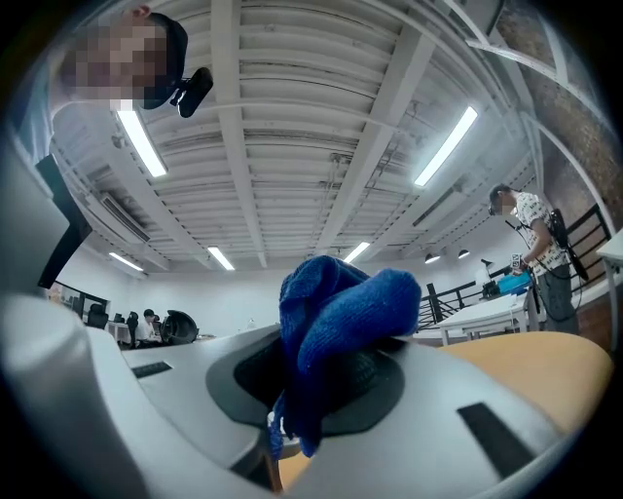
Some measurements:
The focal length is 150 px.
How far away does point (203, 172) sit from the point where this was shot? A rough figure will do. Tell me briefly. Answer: About 1.7 m from the camera.
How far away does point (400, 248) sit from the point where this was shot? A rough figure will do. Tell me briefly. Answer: About 4.4 m from the camera.
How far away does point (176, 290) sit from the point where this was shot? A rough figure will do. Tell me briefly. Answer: About 3.2 m from the camera.
